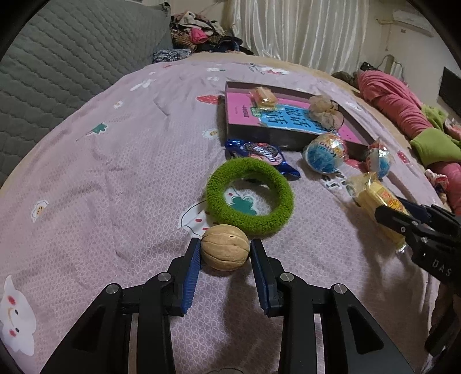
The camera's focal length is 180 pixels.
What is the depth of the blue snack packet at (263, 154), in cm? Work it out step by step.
Physical size ≈ 8.5 cm
Edge pixels: (227, 140), (292, 166)
Size in pixels = √((292 - 227)² + (166 - 140)²) = 70 px
Depth = focal length × physical size / size in pixels = 180 × 8.5 / 70 = 21.9 cm
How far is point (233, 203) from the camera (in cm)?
16.6
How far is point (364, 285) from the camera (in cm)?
10.8
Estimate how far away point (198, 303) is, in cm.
10.5
